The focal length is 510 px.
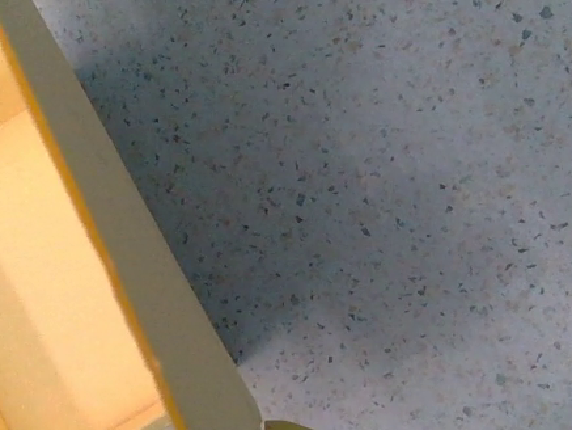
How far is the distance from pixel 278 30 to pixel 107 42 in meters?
0.075

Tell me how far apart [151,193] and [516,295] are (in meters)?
0.150

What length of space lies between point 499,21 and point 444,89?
0.028 m

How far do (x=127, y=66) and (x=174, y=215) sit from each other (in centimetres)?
6.7

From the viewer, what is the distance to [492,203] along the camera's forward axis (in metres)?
0.190

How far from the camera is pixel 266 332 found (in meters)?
0.209

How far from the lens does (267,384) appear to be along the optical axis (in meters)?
0.210

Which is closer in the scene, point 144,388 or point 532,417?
point 532,417

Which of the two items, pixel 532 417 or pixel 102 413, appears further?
pixel 102 413

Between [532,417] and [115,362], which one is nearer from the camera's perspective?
[532,417]

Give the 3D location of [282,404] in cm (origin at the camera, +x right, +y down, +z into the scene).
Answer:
(-0.2, 7.9, 20.8)

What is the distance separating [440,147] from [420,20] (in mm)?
46

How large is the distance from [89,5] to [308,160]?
0.386ft

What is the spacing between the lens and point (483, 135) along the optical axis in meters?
0.190

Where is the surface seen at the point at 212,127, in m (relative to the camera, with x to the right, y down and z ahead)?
(-0.030, -0.035, 0.212)

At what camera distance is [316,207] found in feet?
0.668

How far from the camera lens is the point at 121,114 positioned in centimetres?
22.1

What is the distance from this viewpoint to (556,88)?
0.605 feet

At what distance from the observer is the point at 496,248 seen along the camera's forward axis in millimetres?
190

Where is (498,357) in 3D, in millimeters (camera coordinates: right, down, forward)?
(78, 53, 190)

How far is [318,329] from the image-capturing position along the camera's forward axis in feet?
0.671
